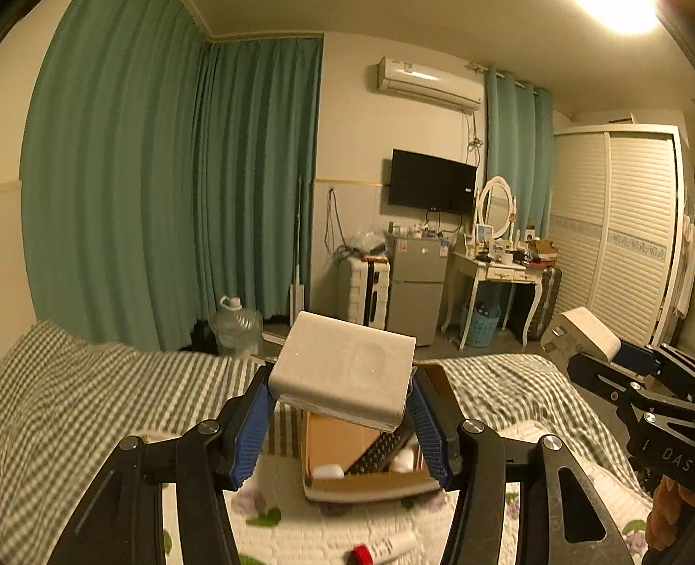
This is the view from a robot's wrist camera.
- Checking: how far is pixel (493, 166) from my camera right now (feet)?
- The depth of pixel (493, 166) is 6.8ft.
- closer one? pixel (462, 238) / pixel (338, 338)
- Of pixel (462, 238) and pixel (338, 338), the camera is closer to pixel (338, 338).
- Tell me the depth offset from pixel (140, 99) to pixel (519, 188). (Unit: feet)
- The extra depth of pixel (519, 188) over pixel (140, 99) is 4.0ft.
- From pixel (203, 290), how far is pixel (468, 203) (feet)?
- The distance separating pixel (203, 290) and pixel (468, 203) is roughly 7.4ft.
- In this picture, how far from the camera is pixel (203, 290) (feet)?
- From the viewpoint of this photo, pixel (203, 290) is 6.8ft away.
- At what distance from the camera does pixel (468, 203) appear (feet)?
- In camera coordinates, pixel (468, 203) has a depth of 7.0ft.
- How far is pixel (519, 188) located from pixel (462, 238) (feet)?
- Pixel (462, 238) lies at a distance from pixel (519, 188) of about 2.7ft.
